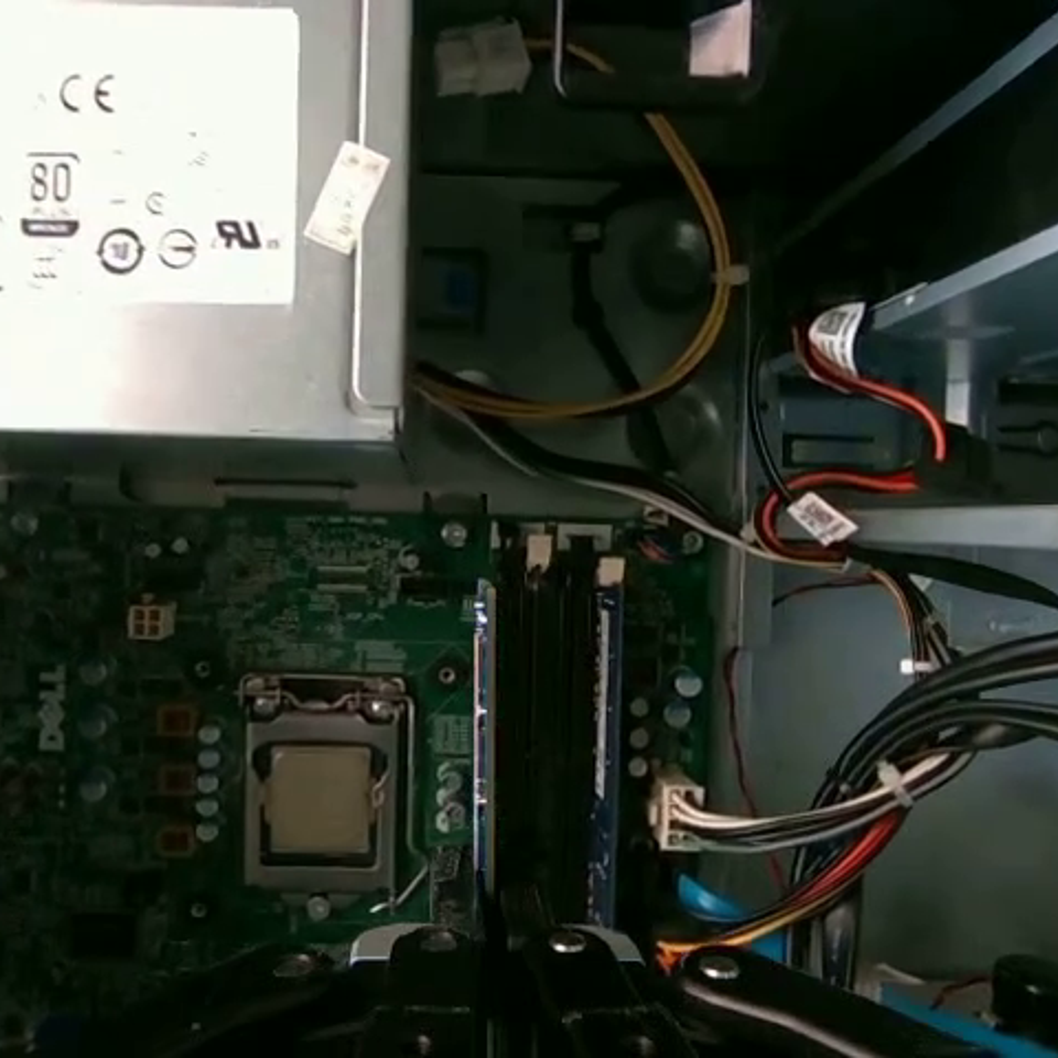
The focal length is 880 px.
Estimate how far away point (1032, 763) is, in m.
0.29
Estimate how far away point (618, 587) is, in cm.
24.9
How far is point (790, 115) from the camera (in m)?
0.22
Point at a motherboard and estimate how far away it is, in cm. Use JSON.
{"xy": [206, 737], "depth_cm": 25.9}
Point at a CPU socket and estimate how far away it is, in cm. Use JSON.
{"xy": [325, 783], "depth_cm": 26.2}
